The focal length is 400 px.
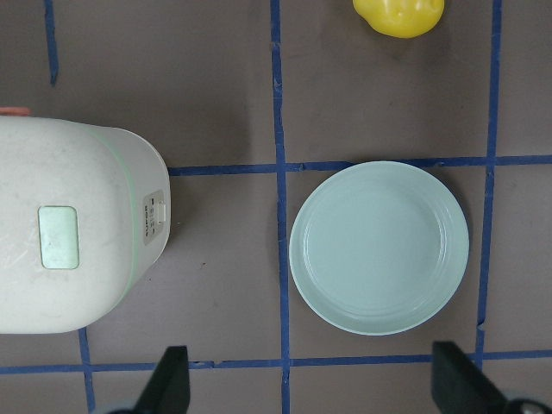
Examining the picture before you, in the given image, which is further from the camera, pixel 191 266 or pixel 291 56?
pixel 191 266

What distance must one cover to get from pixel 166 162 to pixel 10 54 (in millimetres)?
203

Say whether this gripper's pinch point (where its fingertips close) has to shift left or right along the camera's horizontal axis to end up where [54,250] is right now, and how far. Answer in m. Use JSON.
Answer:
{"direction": "left", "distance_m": 0.169}

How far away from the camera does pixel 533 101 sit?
43.9cm

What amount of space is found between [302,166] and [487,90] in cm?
21.9

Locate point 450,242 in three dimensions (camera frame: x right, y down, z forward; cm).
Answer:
(19.3, 4.4, 45.3)

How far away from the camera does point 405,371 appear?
0.49 meters

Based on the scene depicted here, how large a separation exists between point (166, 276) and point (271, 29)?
0.30 m

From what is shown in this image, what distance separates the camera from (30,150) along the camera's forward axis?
10.59 inches

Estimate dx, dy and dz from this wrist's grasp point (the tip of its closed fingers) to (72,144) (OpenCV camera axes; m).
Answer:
(-0.155, -0.101, 0.115)

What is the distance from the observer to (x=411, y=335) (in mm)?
485

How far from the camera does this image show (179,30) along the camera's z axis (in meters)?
0.43

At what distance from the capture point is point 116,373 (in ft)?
1.62

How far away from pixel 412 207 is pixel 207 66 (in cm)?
27.5

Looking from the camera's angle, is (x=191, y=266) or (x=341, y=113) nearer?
(x=341, y=113)

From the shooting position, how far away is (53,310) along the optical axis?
28.7 cm

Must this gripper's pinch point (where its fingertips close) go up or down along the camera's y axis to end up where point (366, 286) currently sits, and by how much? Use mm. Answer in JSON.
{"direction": "down", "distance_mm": 36}

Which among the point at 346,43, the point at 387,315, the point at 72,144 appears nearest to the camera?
the point at 72,144

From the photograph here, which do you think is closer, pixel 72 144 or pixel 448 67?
pixel 72 144

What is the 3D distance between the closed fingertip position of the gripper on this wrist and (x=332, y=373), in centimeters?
37.0

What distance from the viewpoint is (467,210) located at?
0.46 metres

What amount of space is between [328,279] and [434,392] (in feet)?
1.03

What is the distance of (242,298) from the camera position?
1.568 ft

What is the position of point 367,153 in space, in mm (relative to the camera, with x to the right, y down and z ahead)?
(98, -57, 450)

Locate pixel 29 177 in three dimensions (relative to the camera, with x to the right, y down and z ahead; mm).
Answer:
(-171, -18, 270)

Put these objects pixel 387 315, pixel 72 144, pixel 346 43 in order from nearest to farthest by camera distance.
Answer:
pixel 72 144
pixel 346 43
pixel 387 315

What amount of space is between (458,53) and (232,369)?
45.0cm
